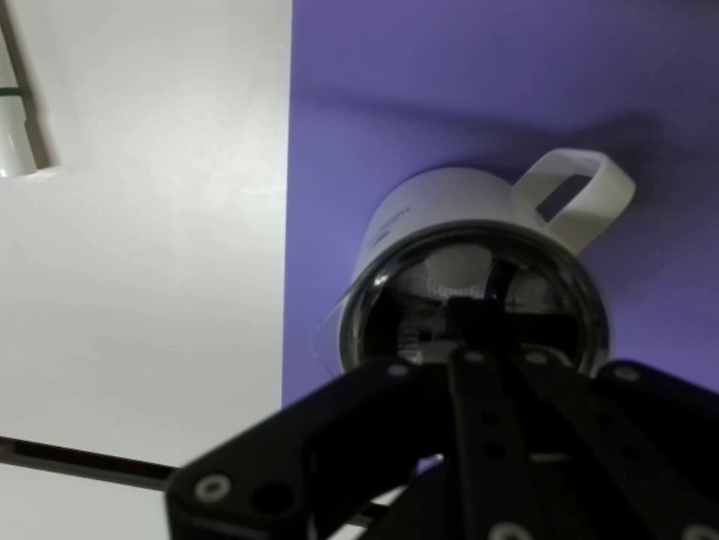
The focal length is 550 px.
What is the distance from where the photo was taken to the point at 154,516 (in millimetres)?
79

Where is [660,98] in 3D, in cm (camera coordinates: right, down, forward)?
(12.8, -7.3, 23.0)

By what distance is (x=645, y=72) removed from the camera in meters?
0.23

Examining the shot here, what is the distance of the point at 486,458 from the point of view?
8.6cm

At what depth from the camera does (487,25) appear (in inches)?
8.96

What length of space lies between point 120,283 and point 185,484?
0.739ft

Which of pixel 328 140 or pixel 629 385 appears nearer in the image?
pixel 629 385

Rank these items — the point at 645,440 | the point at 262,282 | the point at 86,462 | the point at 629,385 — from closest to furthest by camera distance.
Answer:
1. the point at 645,440
2. the point at 629,385
3. the point at 262,282
4. the point at 86,462

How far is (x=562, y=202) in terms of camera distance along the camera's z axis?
0.589 ft

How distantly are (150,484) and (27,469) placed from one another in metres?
0.07

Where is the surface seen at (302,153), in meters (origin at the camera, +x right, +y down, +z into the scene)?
(-0.026, -0.054, 0.255)

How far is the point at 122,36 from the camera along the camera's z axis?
0.24 metres

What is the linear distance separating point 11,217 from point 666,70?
0.31 meters

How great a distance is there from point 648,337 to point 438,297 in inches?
5.84

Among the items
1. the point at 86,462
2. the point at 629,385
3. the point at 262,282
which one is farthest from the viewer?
the point at 86,462

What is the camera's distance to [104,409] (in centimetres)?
31.8

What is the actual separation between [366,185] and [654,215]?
133mm

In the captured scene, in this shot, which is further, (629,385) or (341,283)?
(341,283)

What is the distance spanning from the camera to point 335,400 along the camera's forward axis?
109 millimetres

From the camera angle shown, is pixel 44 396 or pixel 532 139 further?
pixel 44 396

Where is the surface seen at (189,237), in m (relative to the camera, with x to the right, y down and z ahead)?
(-0.084, -0.016, 0.276)

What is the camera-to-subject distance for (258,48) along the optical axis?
241mm

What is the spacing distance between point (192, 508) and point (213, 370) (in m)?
0.23
